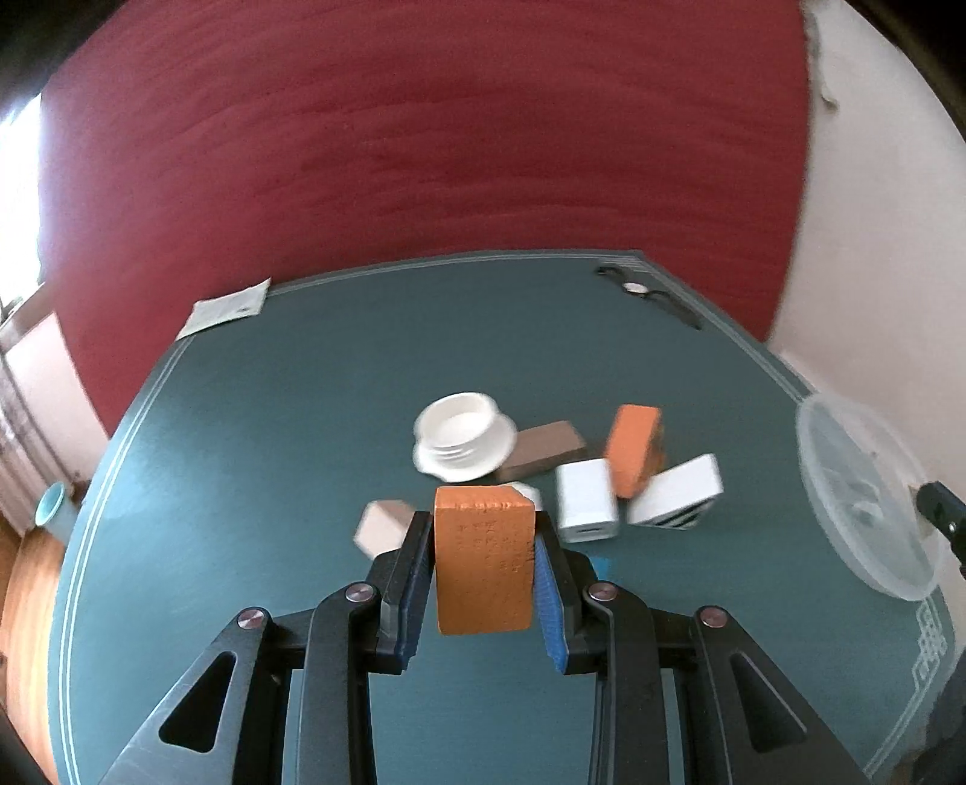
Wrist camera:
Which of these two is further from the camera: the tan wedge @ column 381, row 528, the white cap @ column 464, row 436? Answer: The farther one is the white cap.
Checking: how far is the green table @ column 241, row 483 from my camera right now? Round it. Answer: Somewhere near 23 cm.
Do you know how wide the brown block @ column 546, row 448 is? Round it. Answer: Somewhere near 3 cm.
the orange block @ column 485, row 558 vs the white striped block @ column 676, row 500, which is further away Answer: The white striped block.
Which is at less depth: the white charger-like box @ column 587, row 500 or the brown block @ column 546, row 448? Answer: The white charger-like box is the nearer one.
